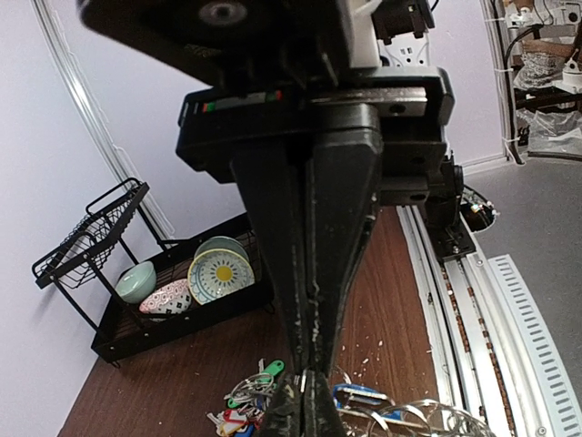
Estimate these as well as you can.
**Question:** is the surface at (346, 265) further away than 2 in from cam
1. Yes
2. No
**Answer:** 1.

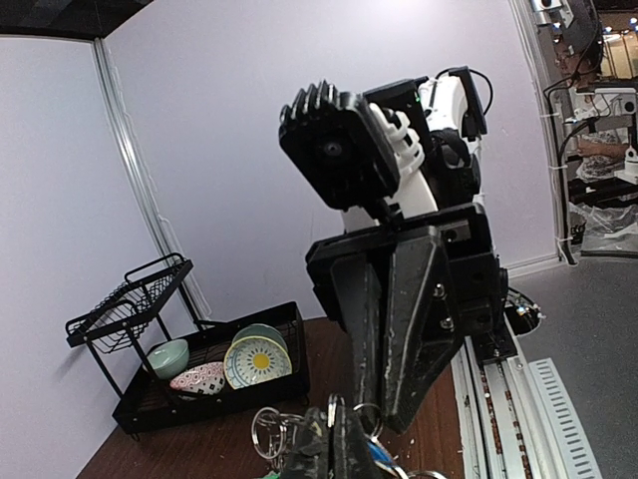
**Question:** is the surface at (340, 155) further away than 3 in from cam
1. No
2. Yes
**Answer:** 2.

